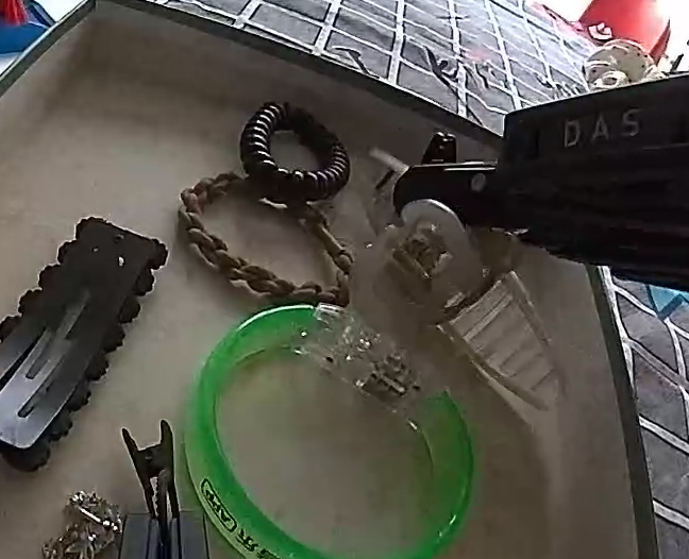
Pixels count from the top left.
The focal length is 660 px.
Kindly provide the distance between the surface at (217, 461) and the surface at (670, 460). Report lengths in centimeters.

19.9 centimeters

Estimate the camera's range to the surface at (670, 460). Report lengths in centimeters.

24.1 centimeters

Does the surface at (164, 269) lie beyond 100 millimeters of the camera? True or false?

True

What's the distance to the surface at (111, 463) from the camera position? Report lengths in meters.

0.136 meters

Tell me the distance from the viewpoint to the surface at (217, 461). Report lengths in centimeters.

13.5 centimeters

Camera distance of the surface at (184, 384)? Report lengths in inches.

6.3 inches

